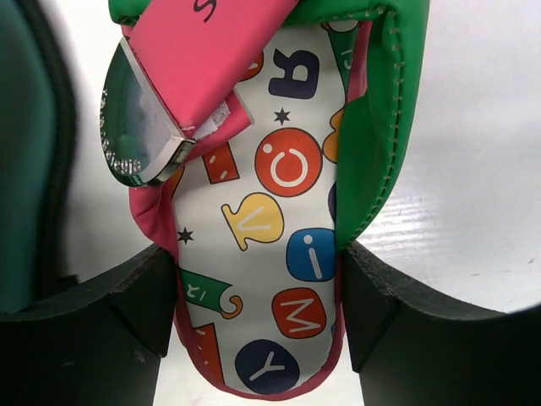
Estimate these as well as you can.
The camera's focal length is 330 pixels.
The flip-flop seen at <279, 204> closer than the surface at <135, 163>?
No.
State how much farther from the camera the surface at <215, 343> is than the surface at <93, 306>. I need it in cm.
Around 5.2 cm, I think.
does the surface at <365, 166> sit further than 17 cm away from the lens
No.
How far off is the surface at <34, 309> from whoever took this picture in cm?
The depth is 7.4 cm.
